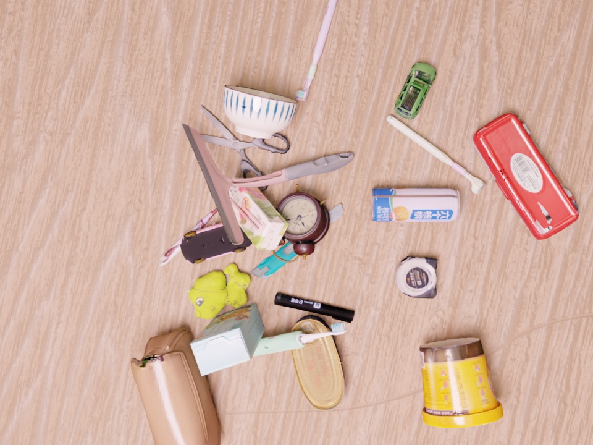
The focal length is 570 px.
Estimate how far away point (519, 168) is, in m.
0.860
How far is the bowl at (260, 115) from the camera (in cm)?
88.1
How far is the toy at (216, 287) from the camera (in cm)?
92.9
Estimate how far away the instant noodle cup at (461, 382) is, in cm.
86.2
